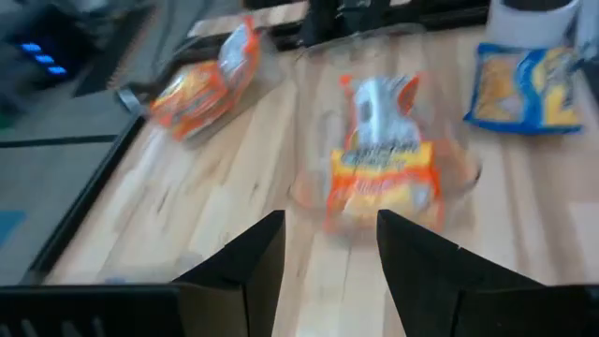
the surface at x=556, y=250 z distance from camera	29 centimeters
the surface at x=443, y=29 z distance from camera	53 centimeters
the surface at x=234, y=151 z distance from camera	50 centimeters
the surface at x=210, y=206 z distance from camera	45 centimeters
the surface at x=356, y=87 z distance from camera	42 centimeters
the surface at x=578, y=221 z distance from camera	30 centimeters
